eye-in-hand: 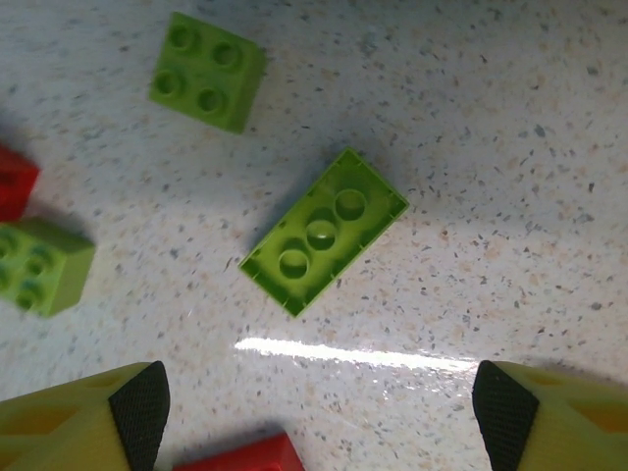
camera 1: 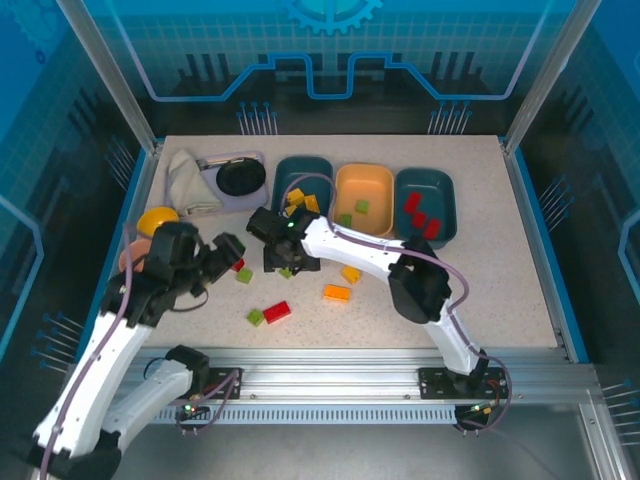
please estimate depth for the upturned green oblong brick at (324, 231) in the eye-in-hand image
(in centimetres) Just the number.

15.0

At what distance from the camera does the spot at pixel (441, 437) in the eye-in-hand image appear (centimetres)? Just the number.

17.1

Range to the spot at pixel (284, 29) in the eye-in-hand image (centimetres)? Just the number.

14.6

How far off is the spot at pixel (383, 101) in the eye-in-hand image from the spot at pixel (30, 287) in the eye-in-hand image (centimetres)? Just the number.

16.0

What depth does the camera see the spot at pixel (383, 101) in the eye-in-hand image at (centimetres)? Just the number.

14.7

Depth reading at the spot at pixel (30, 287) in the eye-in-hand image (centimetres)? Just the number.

15.6

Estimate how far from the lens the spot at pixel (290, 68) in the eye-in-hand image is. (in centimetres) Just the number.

14.8

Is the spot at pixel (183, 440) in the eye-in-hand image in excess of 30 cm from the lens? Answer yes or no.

no

